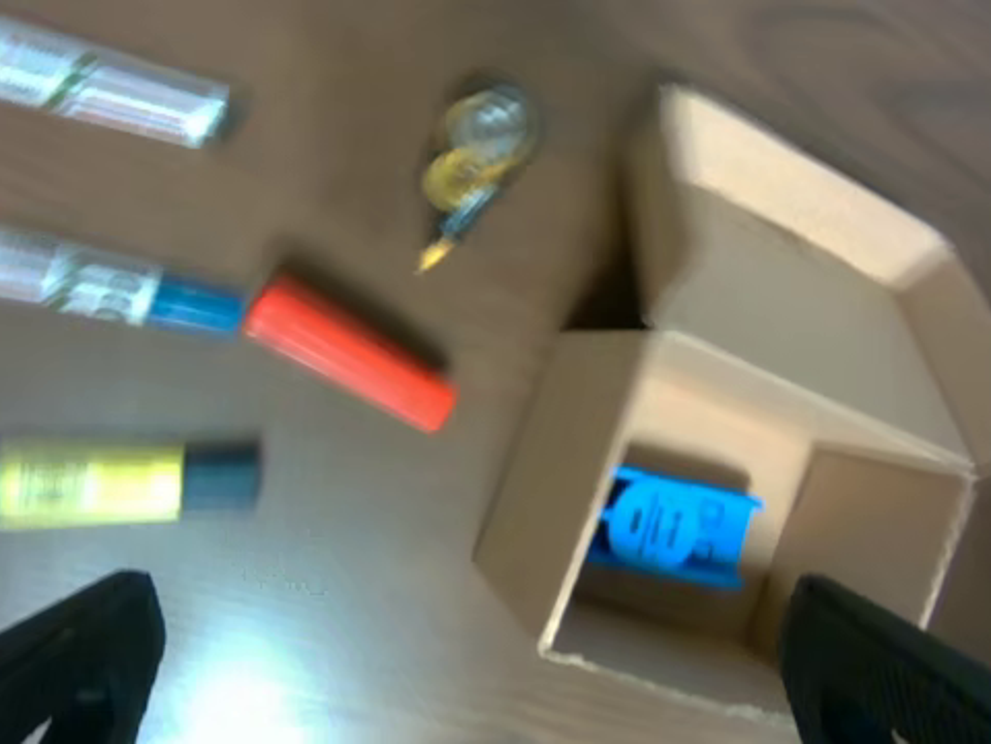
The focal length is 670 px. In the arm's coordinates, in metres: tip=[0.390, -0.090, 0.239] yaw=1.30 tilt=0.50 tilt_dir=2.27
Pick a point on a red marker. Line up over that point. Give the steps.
Red marker: at (349, 354)
Going straight down, the gripper lands at: (315, 414)
Offset right in the picture ≈ 0.012 m
Offset up in the picture ≈ 0.031 m
Picture right, in the arm's axes = (cos(yaw), sin(yaw)) = (cos(1.30), sin(1.30)) = (0.267, 0.964)
Picture up, in the arm's axes = (-sin(yaw), cos(yaw)) = (-0.964, 0.267)
Move = offset right × picture right + offset up × picture up = 0.012 × (0.267, 0.964) + 0.031 × (-0.964, 0.267) = (-0.027, 0.020) m
New position = tip + move = (0.390, -0.090) + (-0.027, 0.020) = (0.363, -0.070) m
Distance to move = √((-0.027)² + 0.020²) = 0.034 m
Already lined up (within 0.02 m)? 0.034 ≥ 0.02, so no
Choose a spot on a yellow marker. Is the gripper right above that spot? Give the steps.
Yellow marker: at (110, 480)
Going straight down, the gripper lands at: (315, 414)
Offset right in the picture ≈ -0.092 m
Offset up in the picture ≈ -0.025 m
Picture right, in the arm's axes = (cos(yaw), sin(yaw)) = (cos(1.30), sin(1.30)) = (0.267, 0.964)
Picture up, in the arm's axes = (-sin(yaw), cos(yaw)) = (-0.964, 0.267)
Move = offset right × picture right + offset up × picture up = -0.092 × (0.267, 0.964) + (-0.025) × (-0.964, 0.267) = (0.000, -0.095) m
New position = tip + move = (0.390, -0.090) + (0.000, -0.095) = (0.390, -0.185) m
Distance to move = √(0.000² + (-0.095)²) = 0.095 m
Lined up (within 0.02 m)? 0.095 ≥ 0.02, so no
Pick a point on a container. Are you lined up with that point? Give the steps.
Container: at (535, 507)
Going straight down, the gripper lands at: (315, 414)
Offset right in the picture ≈ 0.096 m
Offset up in the picture ≈ -0.041 m
Picture right, in the arm's axes = (cos(yaw), sin(yaw)) = (cos(1.30), sin(1.30)) = (0.267, 0.964)
Picture up, in the arm's axes = (-sin(yaw), cos(yaw)) = (-0.964, 0.267)
Move = offset right × picture right + offset up × picture up = 0.096 × (0.267, 0.964) + (-0.041) × (-0.964, 0.267) = (0.065, 0.082) m
New position = tip + move = (0.390, -0.090) + (0.065, 0.082) = (0.455, -0.008) m
Distance to move = √(0.065² + 0.082²) = 0.105 m
Lined up (within 0.02 m)? 0.105 ≥ 0.02, so no
